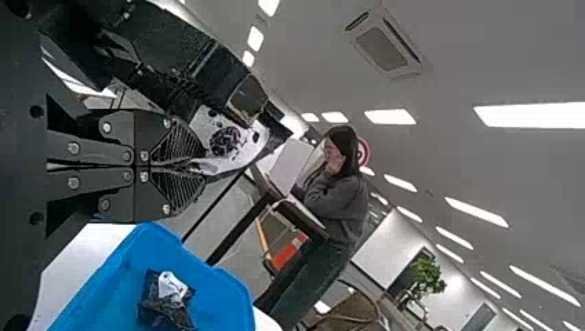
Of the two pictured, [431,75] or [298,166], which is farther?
[431,75]

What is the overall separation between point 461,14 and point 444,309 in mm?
6876

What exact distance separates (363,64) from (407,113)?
2.776ft

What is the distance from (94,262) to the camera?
1.529 ft

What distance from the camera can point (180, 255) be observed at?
0.533 m

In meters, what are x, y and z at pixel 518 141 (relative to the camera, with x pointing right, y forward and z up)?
(2.149, 2.882, 0.223)

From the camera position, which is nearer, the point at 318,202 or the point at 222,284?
the point at 222,284

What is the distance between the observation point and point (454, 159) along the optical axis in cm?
395.7

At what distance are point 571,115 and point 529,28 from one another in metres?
0.731

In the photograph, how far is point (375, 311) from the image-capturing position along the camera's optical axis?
6.312ft

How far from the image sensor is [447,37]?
8.061 ft

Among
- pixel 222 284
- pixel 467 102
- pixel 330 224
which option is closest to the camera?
pixel 222 284

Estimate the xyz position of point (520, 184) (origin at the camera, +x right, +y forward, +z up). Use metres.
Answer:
(2.565, 3.397, -0.227)

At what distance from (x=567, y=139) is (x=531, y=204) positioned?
55.46 inches

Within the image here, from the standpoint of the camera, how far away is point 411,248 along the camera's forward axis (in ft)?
24.139

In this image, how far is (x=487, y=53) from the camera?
2307mm

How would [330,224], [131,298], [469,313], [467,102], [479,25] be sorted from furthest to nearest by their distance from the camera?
[469,313] > [467,102] > [479,25] > [330,224] > [131,298]

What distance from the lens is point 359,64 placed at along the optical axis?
3684 millimetres

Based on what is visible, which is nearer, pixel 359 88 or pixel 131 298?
pixel 131 298

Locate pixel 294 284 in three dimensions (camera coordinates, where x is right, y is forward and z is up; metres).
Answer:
(-0.011, 1.584, -0.639)

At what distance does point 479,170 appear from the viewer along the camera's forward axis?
147.38 inches

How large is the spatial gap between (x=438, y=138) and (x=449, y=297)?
4.971 m

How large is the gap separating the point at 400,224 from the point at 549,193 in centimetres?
440.8
